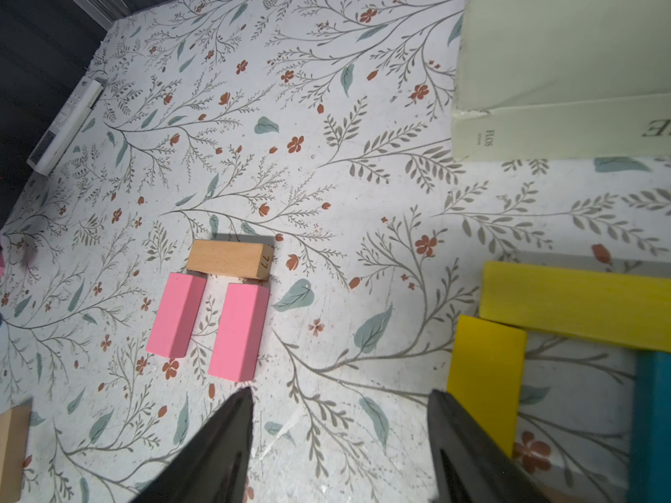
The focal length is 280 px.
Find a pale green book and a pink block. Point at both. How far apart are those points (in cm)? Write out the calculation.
Pale green book: pixel (583, 77), depth ≈ 13.2 cm
Pink block: pixel (234, 359), depth ≈ 19.0 cm
Offset across the image ≈ 23.6 cm
Depth offset = 19.0 − 13.2 = 5.8 cm
Distance = √(offset across the image² + depth offset²) = √(23.6² + 5.8²) = 24.3 cm
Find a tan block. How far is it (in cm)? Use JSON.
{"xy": [236, 259], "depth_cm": 21.6}
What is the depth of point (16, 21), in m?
0.44
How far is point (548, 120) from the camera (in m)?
0.14
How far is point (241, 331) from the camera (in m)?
0.19
